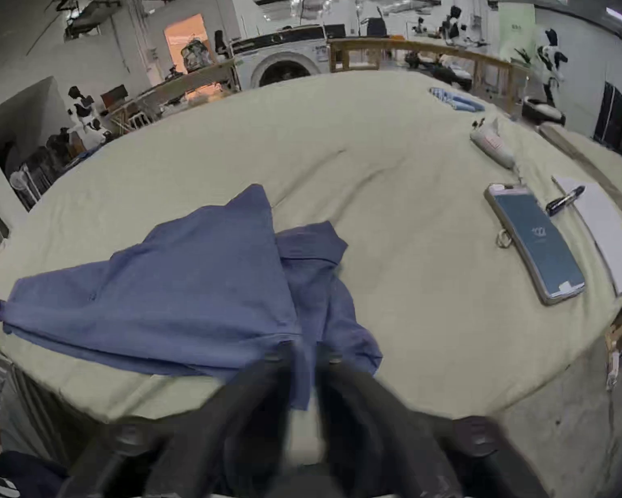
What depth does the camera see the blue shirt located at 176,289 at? 0.204 m.
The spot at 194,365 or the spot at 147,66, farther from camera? The spot at 147,66.
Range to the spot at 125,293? 0.209 m.
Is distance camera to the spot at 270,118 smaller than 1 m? Yes.
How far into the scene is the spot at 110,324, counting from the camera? 0.178 m.
